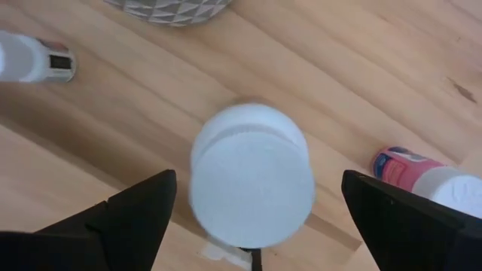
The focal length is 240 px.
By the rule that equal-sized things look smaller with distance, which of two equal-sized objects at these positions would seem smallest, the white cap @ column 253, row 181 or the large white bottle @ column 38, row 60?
the large white bottle
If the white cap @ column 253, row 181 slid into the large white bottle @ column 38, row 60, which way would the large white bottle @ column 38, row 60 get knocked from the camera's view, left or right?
left
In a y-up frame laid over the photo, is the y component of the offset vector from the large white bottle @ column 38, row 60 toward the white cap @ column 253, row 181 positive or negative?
negative
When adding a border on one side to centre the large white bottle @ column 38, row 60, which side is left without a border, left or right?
right
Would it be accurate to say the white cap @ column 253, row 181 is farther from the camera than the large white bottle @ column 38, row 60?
no
